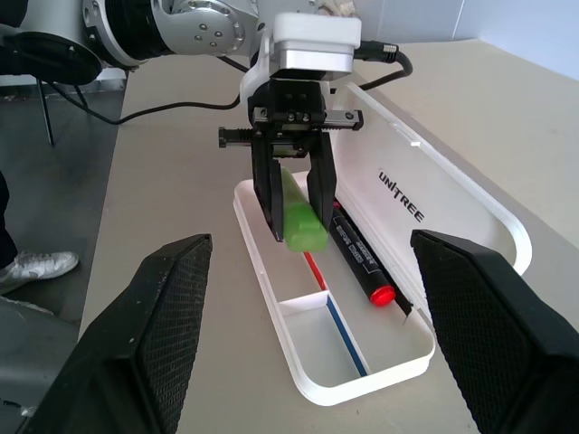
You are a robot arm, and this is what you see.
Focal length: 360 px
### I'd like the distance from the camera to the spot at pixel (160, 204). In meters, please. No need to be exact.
0.33 m

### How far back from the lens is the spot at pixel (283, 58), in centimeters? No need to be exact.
18 cm

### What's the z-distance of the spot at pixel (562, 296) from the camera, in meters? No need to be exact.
0.27 m

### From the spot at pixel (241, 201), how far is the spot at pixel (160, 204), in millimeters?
76 mm

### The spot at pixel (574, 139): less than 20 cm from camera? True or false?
False

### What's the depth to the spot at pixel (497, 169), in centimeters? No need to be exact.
40 cm

